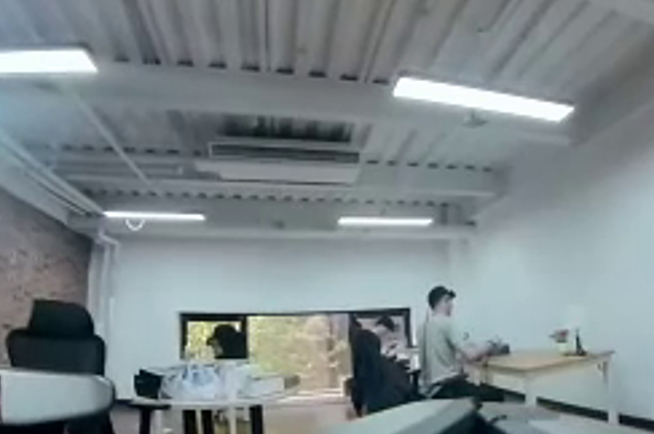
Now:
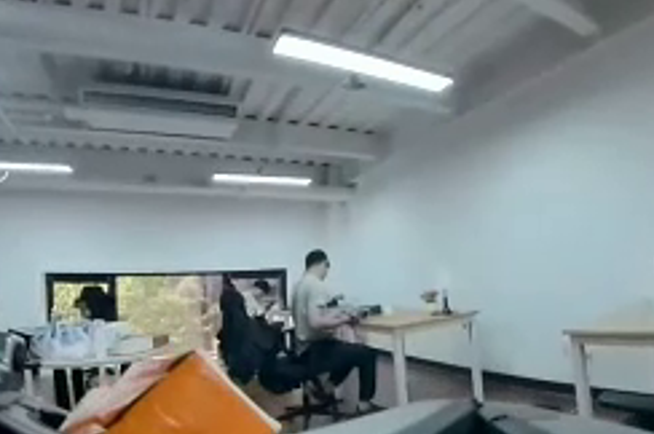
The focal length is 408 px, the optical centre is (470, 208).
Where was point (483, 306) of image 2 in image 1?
[619, 346]
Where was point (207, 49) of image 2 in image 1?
[327, 98]
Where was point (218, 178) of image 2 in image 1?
[343, 221]
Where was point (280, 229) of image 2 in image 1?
[403, 267]
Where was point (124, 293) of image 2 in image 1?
[255, 331]
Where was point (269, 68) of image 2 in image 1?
[388, 112]
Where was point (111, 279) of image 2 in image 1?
[242, 319]
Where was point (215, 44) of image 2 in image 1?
[334, 92]
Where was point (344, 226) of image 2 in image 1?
[467, 263]
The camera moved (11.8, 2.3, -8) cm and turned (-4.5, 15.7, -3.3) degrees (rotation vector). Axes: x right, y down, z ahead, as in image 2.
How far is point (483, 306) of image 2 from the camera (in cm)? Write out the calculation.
Same point in image 1: (619, 346)
Lens distortion: too large to triangulate
Depth ≈ 353.1 cm
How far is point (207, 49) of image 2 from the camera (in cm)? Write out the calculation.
Same point in image 1: (327, 98)
Lens distortion: too large to triangulate
Depth ≈ 246.6 cm
